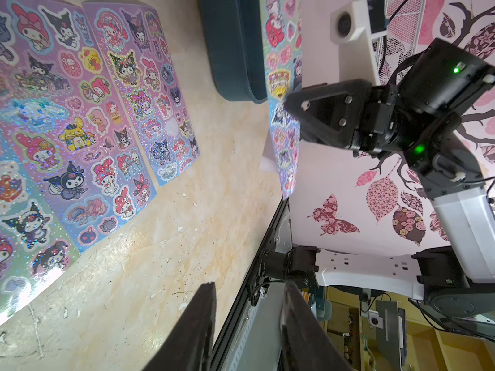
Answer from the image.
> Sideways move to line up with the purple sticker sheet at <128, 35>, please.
4.4 inches left
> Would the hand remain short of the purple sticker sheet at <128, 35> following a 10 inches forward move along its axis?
No
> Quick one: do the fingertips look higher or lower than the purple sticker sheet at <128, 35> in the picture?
Lower
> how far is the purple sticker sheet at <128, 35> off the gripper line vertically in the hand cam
4.4 inches up
